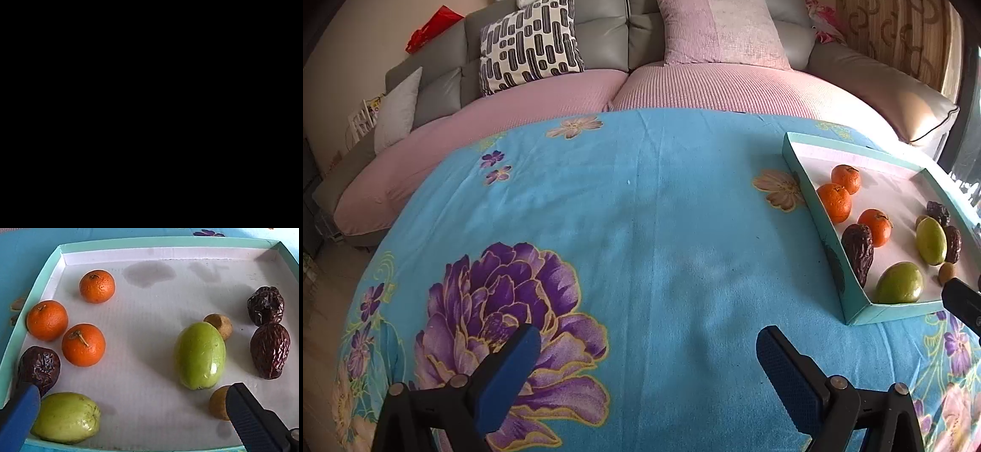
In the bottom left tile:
* **object width the big green oval fruit at <199, 355>:** 38 millimetres
* **the big green oval fruit at <199, 355> distance from lens:** 159 millimetres
